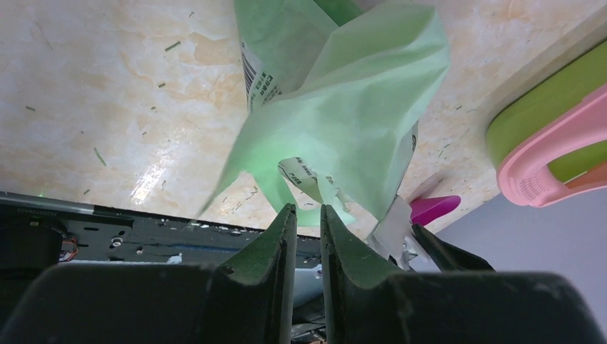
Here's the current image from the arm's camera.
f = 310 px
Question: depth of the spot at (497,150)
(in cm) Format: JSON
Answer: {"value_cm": 48}

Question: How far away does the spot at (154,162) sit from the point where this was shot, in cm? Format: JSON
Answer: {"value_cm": 34}

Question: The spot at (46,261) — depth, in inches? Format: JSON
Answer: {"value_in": 13}

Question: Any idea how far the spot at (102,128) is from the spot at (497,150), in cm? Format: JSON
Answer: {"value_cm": 53}

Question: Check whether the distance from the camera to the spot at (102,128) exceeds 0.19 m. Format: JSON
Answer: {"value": true}

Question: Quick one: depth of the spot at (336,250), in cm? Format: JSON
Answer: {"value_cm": 9}

